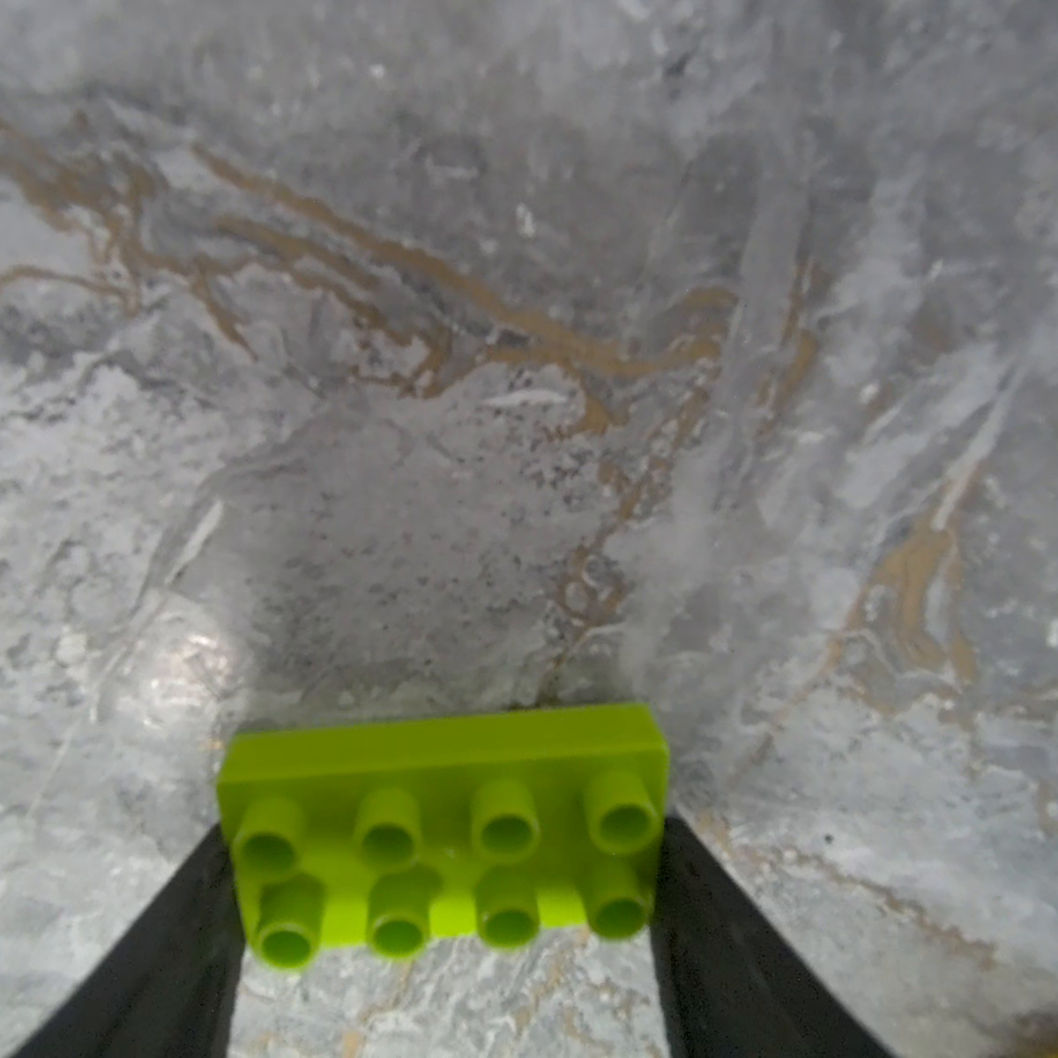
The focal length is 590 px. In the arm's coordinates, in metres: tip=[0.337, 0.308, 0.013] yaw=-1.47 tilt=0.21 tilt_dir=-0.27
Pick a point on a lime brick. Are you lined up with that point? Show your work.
Lime brick: pixel (443, 823)
Going straight down, the gripper lands at: (458, 856)
Gap right in the image ≈ -0.003 m
Gap up in the image ≈ 0.012 m
Image right, in the arm's axes = (cos(yaw), sin(yaw)) = (cos(-1.47), sin(-1.47)) = (0.101, -0.995)
Image up, in the arm's axes = (-sin(yaw), cos(yaw)) = (0.995, 0.101)
Move = gap right × image right + gap up × image up = -0.003 × (0.101, -0.995) + 0.012 × (0.995, 0.101) = (0.012, 0.004) m
Goal = tip + move = (0.337, 0.308) + (0.012, 0.004) = (0.349, 0.312) m
Distance to move = √(0.012² + 0.004²) = 0.013 m
Lined up (within 0.02 m)? 0.013 < 0.02, so yes
